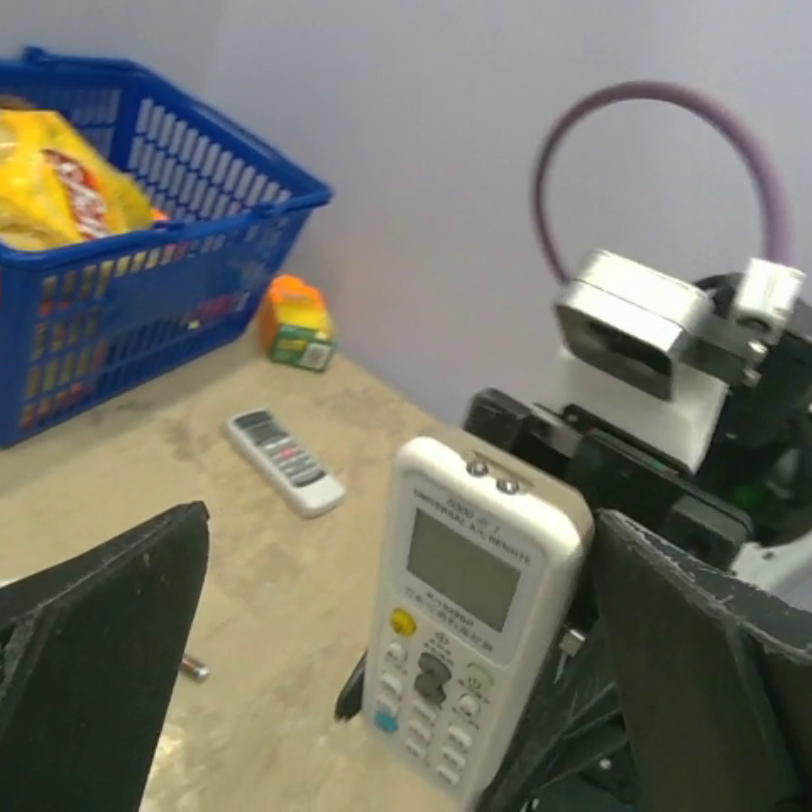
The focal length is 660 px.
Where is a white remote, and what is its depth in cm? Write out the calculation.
Position in the image: (273, 449)
Endpoints: (237, 414), (329, 509)
Size in the image = √((329 - 237)² + (509 - 414)²) = 132 px
True size ≈ 13.6 cm
Depth = focal length × true size / size in the image = 660 × 13.6 / 132 = 68.0 cm
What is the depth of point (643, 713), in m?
0.110
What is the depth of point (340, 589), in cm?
58.0
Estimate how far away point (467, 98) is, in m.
0.743
